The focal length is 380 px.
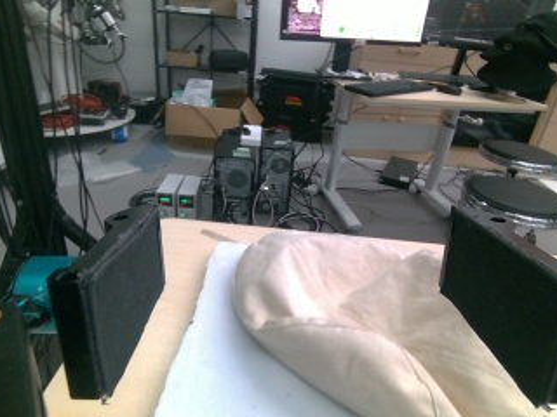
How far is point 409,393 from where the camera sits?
0.747 feet

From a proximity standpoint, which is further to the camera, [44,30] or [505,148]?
[44,30]

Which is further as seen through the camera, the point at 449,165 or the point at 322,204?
the point at 449,165

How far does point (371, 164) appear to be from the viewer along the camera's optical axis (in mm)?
2645

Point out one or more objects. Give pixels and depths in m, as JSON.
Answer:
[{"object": "bag", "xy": [350, 304], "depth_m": 0.338}]

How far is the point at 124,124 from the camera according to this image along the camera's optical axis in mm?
2517

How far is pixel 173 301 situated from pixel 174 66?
268.9 cm

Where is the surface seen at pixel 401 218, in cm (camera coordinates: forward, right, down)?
(198.6, 63.6, 5.0)

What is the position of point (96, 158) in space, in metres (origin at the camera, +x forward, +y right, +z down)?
(2.254, -1.107, -0.301)

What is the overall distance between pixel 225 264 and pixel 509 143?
1.753 metres

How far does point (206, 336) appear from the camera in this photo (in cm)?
31.9

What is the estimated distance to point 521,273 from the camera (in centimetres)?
7.7

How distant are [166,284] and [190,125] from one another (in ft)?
7.088

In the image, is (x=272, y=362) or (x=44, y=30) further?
(x=44, y=30)

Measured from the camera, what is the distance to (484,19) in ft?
5.459

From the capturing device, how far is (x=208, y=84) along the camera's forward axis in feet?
8.043

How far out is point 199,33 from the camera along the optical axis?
9.508ft

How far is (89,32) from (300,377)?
2601 mm
